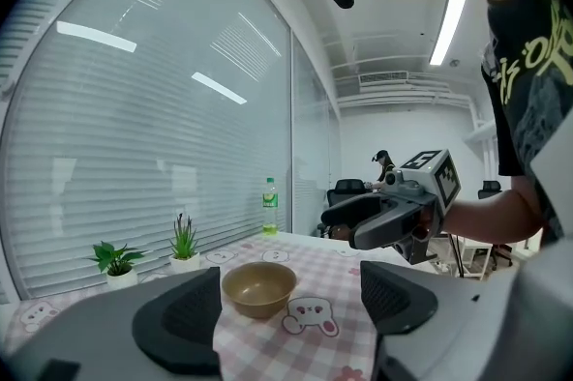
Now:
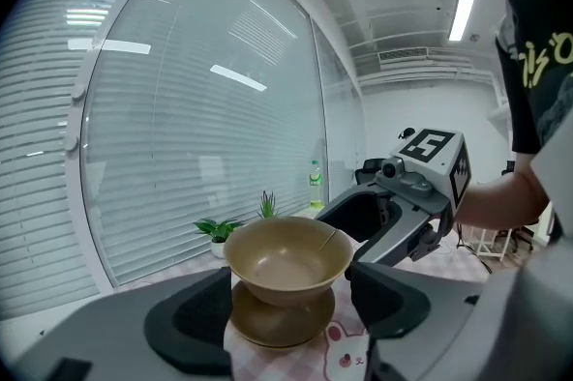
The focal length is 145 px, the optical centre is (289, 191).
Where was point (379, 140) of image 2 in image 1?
[354, 162]
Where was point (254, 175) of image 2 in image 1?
[183, 192]
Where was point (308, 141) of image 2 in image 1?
[267, 156]
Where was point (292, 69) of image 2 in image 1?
[257, 75]
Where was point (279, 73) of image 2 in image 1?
[237, 78]
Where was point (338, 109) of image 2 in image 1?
[310, 126]
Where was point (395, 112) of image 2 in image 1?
[371, 135]
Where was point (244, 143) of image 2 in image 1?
[173, 152]
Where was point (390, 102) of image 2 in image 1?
[367, 125]
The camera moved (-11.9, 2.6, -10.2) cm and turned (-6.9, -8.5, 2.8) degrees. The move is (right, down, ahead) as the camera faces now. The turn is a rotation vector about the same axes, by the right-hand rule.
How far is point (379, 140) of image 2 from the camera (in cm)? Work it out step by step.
Same point in image 1: (354, 162)
Lens distortion: too large to triangulate
Estimated depth ≈ 258.6 cm
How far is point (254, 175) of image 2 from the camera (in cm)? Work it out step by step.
Same point in image 1: (183, 192)
Lens distortion: too large to triangulate
Estimated depth ≈ 49.7 cm
